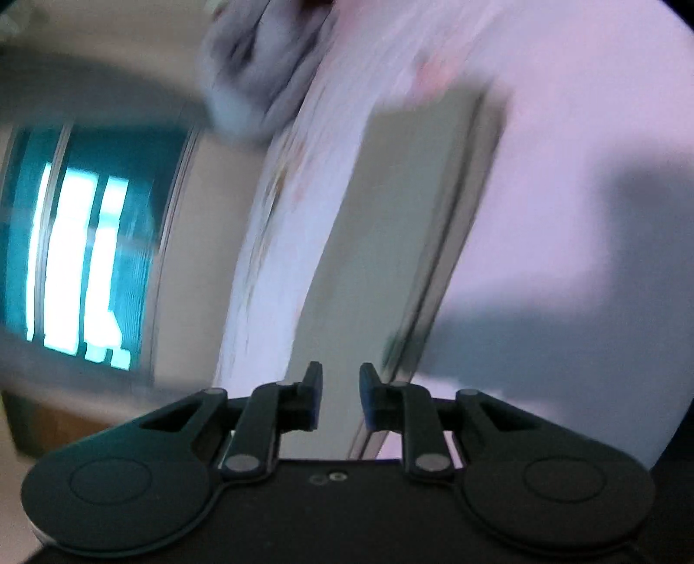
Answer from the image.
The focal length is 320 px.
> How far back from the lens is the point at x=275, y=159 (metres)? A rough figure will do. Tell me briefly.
The depth of the point at x=275, y=159 is 0.98 m.
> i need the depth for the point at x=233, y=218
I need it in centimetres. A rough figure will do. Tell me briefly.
The point at x=233, y=218 is at a depth of 170 cm.
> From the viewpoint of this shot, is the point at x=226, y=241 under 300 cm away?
Yes.
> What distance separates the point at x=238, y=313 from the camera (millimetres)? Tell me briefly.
Relative to the camera, the point at x=238, y=313 sits at a depth of 912 mm.
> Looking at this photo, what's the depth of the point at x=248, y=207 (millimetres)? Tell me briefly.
From the viewpoint of this photo, the point at x=248, y=207 is 1706 mm away.
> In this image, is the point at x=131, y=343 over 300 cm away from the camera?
No.
